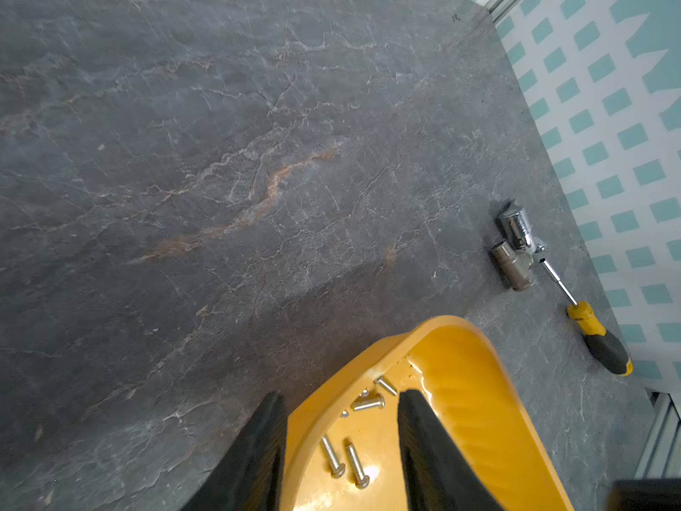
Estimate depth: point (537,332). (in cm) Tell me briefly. Point (537,332) lies at roughly 34 centimetres from the camera.
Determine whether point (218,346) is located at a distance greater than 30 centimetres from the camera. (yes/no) No
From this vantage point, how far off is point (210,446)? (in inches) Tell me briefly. Looking through the camera, point (210,446) is about 6 inches away.
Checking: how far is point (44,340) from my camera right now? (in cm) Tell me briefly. In this image, the depth of point (44,340) is roughly 13 centimetres.
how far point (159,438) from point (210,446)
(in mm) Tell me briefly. The straight-line distance between point (159,438) and point (210,446) is 26 millimetres.
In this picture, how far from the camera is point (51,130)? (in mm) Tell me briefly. The camera sees point (51,130) at a depth of 150 millimetres.
